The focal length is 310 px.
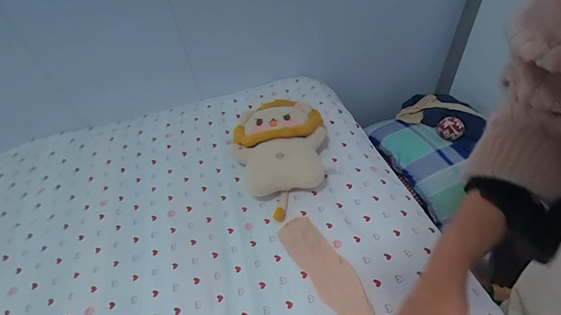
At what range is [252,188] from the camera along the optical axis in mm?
783

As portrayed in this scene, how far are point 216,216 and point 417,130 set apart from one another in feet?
2.72

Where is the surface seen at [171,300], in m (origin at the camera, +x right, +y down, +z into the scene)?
(-0.230, 0.303, 0.654)

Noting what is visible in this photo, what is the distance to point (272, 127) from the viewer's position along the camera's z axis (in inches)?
33.41

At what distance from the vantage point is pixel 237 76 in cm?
102.2

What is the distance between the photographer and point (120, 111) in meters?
1.02

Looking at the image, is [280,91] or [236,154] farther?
[280,91]

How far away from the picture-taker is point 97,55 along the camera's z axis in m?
0.79

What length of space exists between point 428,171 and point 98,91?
1083mm

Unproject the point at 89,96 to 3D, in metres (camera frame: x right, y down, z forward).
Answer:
(-0.587, -0.188, 0.948)

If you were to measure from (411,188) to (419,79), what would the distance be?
495mm

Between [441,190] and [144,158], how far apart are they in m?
0.92

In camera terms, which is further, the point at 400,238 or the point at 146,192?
the point at 146,192

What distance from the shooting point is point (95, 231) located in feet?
2.54

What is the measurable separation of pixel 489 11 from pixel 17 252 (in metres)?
1.65

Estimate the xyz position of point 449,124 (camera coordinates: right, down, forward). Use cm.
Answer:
(59.1, -11.5, 107.7)

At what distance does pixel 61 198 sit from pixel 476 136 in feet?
4.22

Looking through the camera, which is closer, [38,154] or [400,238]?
[400,238]

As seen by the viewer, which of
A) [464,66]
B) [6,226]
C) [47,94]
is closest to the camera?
[6,226]

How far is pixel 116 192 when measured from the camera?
85.4 centimetres

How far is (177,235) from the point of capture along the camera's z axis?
2.484ft

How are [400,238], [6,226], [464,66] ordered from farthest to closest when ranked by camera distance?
1. [464,66]
2. [6,226]
3. [400,238]

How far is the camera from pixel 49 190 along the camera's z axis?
2.849ft
